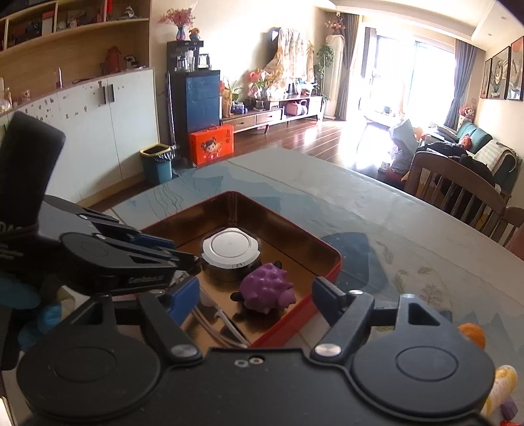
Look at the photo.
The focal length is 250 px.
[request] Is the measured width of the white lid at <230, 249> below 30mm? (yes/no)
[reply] no
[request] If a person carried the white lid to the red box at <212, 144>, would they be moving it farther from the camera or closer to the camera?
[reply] farther
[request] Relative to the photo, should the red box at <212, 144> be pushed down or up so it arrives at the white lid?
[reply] down
